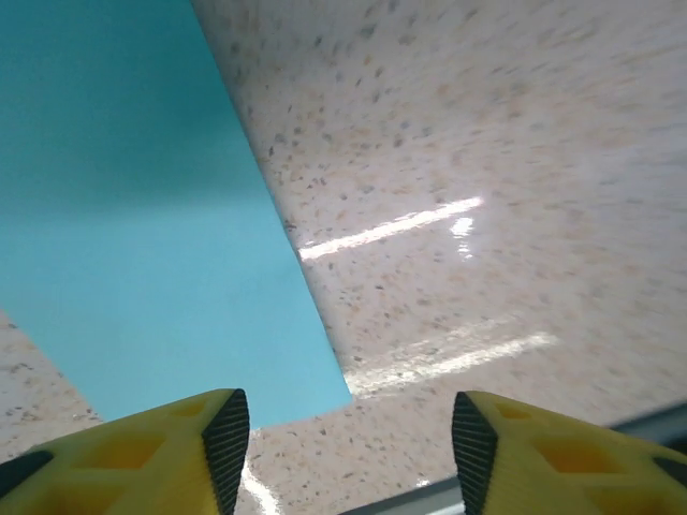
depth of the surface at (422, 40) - 12.4 centimeters.
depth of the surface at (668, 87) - 14.6 centimeters.
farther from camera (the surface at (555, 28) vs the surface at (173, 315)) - The surface at (173, 315).
